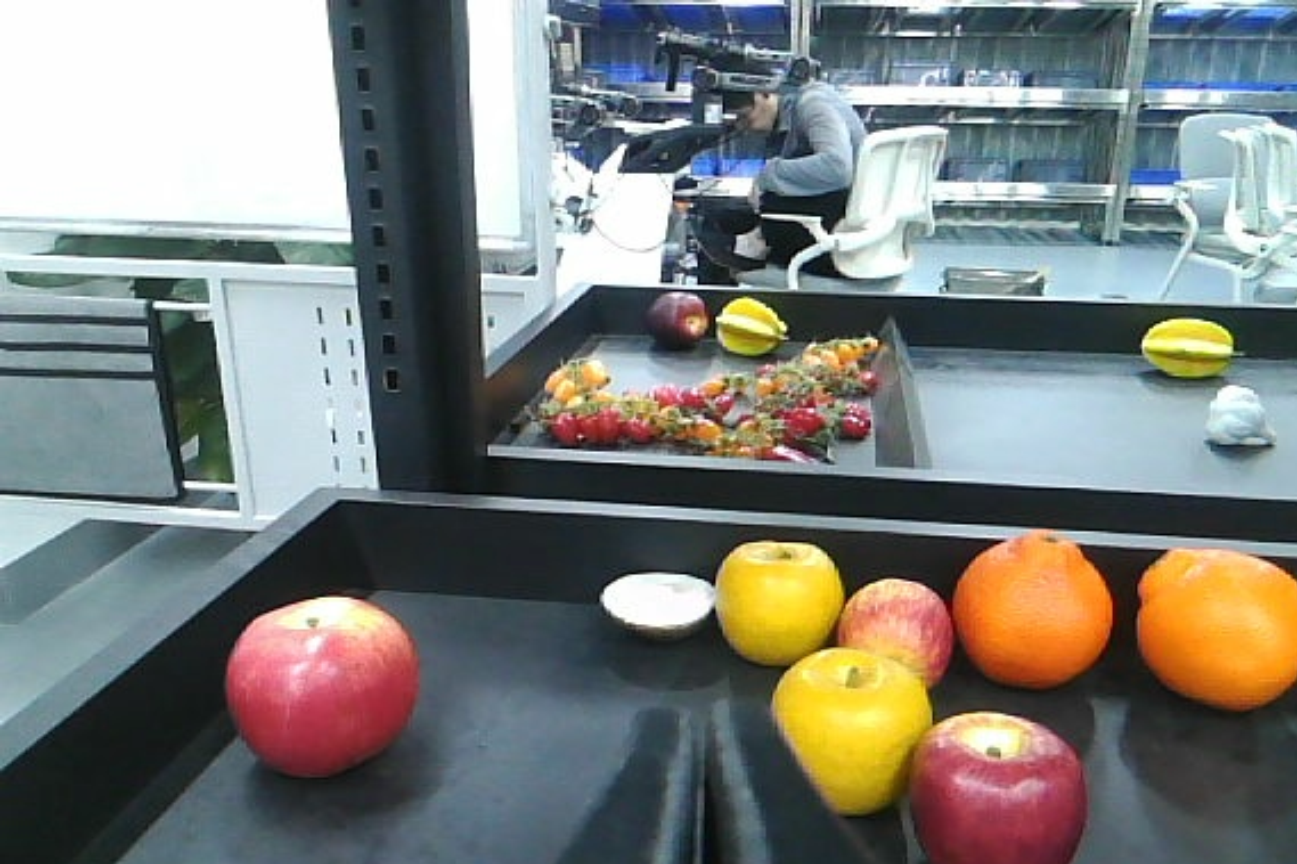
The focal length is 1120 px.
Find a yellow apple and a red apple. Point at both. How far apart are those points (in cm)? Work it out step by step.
Yellow apple: pixel (778, 591), depth ≈ 68.5 cm
Red apple: pixel (322, 685), depth ≈ 56.2 cm
Offset in the image plane ≈ 23.9 cm
Depth offset = 68.5 - 56.2 = 12.3 cm
Straight-line distance = √(offset in the image plane² + depth offset²) = √(23.9² + 12.3²) = 26.9 cm
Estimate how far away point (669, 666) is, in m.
0.720
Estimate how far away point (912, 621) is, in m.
0.660
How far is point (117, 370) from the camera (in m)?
2.074
